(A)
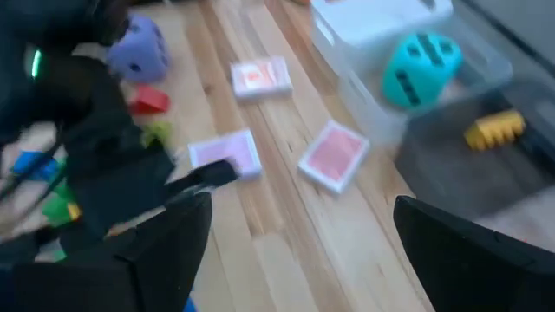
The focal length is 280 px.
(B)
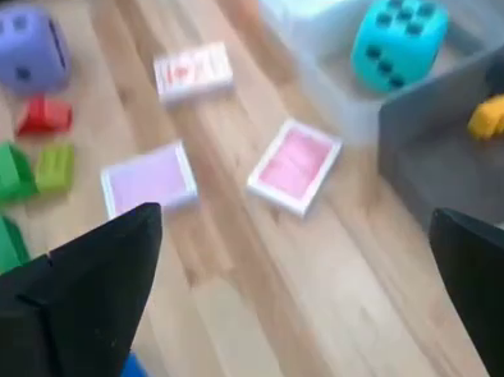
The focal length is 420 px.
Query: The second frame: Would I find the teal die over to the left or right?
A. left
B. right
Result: B. right
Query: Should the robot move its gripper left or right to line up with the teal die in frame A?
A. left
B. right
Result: B. right
